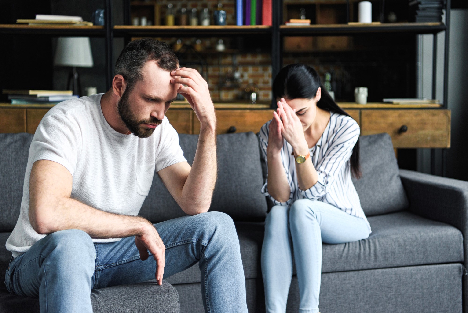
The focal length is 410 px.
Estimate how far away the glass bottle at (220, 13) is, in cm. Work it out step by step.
Edges: (220, 2), (220, 25)
Real span: about 15.5 cm
Span in pixels = 25 - 2 = 23 px
Distance = focal length * real span / span in pixels = 410 * 15.5 / 23 = 276.3 cm
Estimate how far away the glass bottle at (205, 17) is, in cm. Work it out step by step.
Edges: (205, 7), (205, 25)
Real span: about 18.3 cm
Span in pixels = 25 - 7 = 18 px
Distance = focal length * real span / span in pixels = 410 * 18.3 / 18 = 416.8 cm
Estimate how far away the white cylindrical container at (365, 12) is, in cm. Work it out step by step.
Edges: (364, 1), (364, 23)
Real span: about 13.8 cm
Span in pixels = 23 - 1 = 22 px
Distance = focal length * real span / span in pixels = 410 * 13.8 / 22 = 257.2 cm
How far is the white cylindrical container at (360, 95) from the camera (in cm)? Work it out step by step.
Edges: (361, 86), (361, 104)
Real span: about 11.2 cm
Span in pixels = 104 - 86 = 18 px
Distance = focal length * real span / span in pixels = 410 * 11.2 / 18 = 255.1 cm
